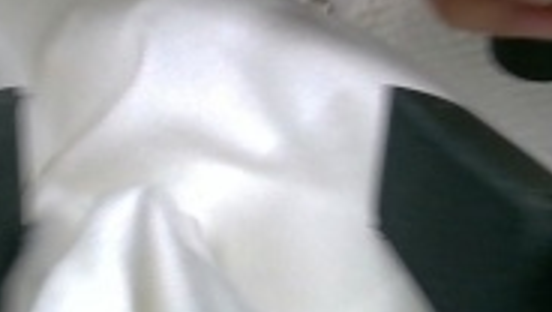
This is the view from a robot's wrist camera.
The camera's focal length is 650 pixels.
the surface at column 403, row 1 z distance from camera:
23.4 cm.
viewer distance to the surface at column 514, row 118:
21.9 cm.
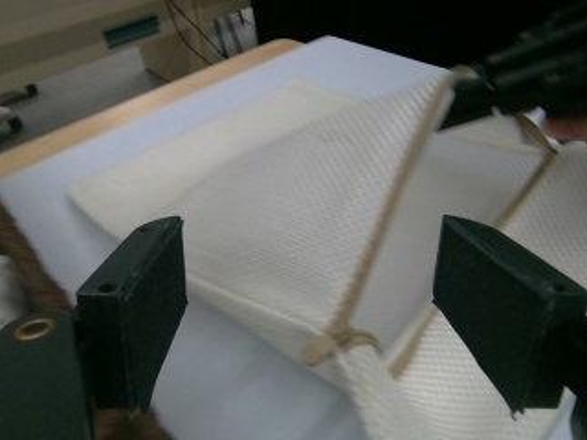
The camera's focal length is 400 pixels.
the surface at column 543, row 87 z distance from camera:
19.9 cm.
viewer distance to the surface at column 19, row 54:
110.8 cm.
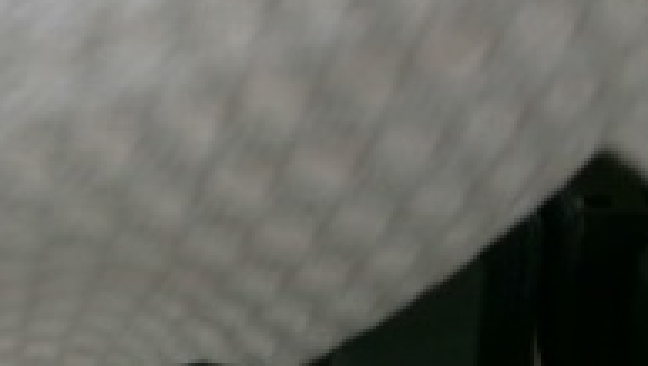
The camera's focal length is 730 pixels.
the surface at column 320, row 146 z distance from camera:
7.0 cm.
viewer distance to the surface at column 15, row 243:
8.2 cm.
